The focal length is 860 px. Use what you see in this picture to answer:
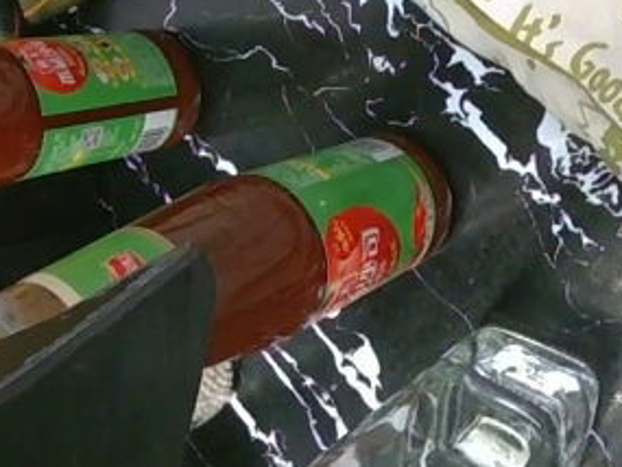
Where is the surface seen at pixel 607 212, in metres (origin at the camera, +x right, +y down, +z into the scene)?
(0.103, -0.007, 0.285)

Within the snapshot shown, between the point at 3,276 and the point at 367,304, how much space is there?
15.7 centimetres

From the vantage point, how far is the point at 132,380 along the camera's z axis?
0.123 meters

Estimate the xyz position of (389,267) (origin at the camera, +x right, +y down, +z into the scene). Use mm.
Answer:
(27, 11, 290)

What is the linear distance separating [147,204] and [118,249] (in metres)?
0.204

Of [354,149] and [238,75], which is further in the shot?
[238,75]

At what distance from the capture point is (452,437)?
263 mm

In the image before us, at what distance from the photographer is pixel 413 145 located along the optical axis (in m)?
0.318

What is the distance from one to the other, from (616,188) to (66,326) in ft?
0.706

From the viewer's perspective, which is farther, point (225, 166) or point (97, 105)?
point (225, 166)

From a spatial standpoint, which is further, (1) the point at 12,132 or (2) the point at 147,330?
(1) the point at 12,132

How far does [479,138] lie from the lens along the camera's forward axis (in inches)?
12.13

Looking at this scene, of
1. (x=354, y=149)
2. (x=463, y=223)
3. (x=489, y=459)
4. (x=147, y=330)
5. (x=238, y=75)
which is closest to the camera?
(x=147, y=330)

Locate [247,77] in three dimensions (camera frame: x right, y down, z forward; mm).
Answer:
(-26, -66, 367)

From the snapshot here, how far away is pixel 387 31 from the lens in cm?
32.0

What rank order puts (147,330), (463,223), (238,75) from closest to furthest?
(147,330) < (463,223) < (238,75)

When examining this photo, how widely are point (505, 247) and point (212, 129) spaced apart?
0.476ft

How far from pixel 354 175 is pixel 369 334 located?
0.101 meters

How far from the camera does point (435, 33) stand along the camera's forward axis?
0.308 metres

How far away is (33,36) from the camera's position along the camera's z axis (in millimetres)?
421

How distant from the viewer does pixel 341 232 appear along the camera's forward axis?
265mm

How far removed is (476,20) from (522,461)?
0.139 meters

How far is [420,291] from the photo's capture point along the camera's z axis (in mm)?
341
